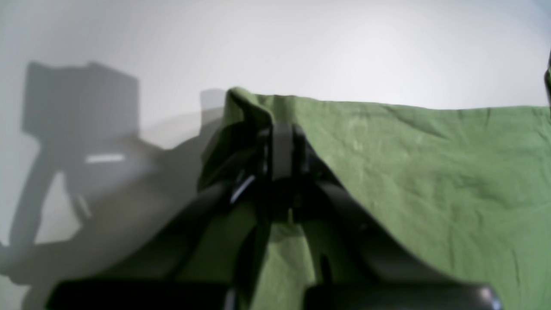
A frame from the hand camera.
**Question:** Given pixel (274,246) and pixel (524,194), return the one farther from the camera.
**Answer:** pixel (524,194)

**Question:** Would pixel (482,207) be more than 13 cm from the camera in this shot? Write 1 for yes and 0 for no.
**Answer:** 1

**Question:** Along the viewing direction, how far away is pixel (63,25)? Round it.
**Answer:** 11 cm

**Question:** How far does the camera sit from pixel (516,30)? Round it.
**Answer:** 26 cm

